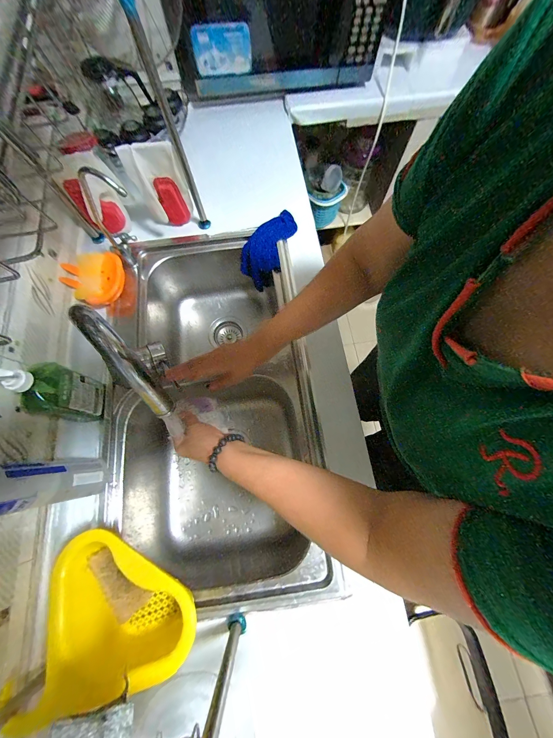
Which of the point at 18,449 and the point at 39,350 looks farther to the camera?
the point at 39,350

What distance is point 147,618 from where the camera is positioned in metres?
0.411

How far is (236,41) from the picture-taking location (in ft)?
2.126

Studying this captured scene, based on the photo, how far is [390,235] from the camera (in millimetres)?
378

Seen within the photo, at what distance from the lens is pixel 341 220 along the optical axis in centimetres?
121.2

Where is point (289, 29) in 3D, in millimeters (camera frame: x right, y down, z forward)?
(32, -823, 637)

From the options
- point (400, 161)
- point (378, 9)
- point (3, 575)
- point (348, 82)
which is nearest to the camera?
point (3, 575)

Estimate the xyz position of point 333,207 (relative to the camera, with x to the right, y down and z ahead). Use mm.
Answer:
(239, -676, 1100)

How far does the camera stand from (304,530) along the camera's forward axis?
289 mm

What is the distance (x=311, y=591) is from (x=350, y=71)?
1235 millimetres

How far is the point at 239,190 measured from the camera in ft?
3.387

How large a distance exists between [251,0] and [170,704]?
4.463ft

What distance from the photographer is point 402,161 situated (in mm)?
951

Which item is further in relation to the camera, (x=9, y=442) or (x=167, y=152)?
(x=167, y=152)

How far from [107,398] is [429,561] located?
1.824ft

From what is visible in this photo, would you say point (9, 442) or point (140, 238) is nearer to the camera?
point (9, 442)

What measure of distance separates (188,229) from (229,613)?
0.808 meters

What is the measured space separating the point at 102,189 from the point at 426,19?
0.930 m

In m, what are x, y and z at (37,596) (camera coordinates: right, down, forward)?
(-0.367, 0.348, 0.403)

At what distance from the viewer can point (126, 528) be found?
0.485 m

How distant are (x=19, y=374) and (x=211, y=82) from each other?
2.942 ft

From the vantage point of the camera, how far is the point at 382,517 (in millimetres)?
262

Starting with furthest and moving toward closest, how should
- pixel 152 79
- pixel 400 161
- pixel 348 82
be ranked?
pixel 400 161 > pixel 348 82 > pixel 152 79
